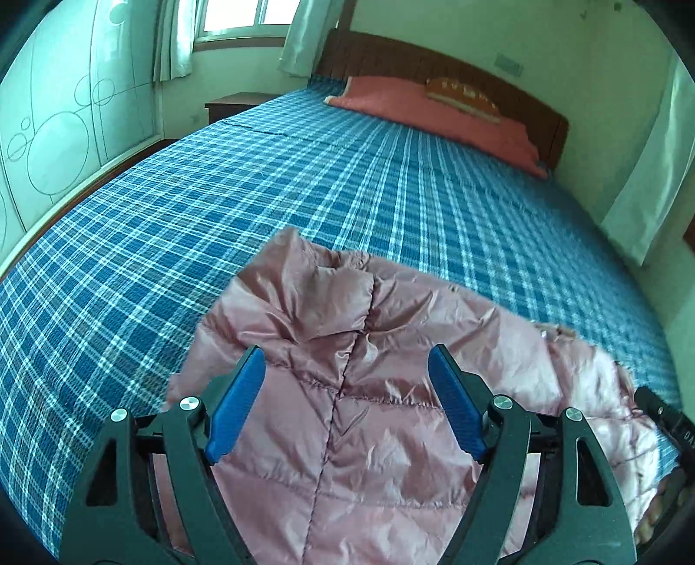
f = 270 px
closer to viewer the surface at (x=533, y=183) vs the surface at (x=137, y=214)	surface at (x=137, y=214)
the surface at (x=416, y=206) camera distance (centimeters)	41.5
farther item, the surface at (x=329, y=109) vs the surface at (x=428, y=415)	surface at (x=329, y=109)
the surface at (x=416, y=206)–the surface at (x=137, y=214) distance (centimeters)	42.5
the surface at (x=247, y=237) distance from lens (centimeters)	28.5
